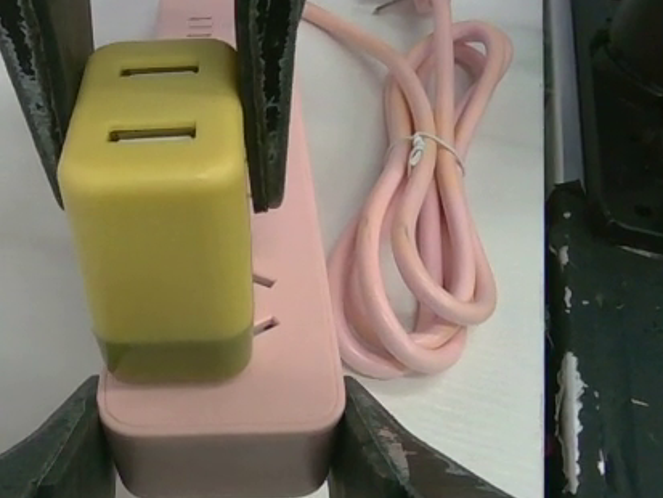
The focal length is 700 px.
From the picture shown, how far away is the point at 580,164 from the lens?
28.9 centimetres

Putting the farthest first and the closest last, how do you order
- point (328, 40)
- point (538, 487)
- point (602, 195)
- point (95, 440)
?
point (328, 40)
point (602, 195)
point (538, 487)
point (95, 440)

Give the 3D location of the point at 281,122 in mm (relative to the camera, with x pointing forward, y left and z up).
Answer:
(107, 8, 19)

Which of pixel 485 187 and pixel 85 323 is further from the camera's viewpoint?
pixel 485 187

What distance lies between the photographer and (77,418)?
0.360 ft

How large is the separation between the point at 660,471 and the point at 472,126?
13.6 cm

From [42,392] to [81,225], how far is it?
118 millimetres

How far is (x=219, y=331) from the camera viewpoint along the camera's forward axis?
10.8 centimetres

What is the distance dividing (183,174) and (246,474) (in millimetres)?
60

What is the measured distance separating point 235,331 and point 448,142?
0.171m

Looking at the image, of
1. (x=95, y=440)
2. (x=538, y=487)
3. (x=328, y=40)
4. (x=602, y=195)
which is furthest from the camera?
(x=328, y=40)

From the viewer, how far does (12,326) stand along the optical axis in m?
0.201

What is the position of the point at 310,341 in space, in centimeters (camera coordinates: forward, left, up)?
(12.5, 0.4, -1.7)

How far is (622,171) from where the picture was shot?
276mm

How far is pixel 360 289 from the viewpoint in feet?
0.687

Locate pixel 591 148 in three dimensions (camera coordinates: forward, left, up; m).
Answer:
(0.285, -0.098, 0.038)

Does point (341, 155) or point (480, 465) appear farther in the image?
point (341, 155)

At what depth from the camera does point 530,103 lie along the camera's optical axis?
311mm

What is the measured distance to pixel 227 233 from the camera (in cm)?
9.7

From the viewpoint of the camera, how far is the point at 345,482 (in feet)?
0.373

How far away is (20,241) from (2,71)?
0.091 m

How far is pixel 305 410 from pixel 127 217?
4.6 cm

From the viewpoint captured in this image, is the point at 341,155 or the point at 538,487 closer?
the point at 538,487
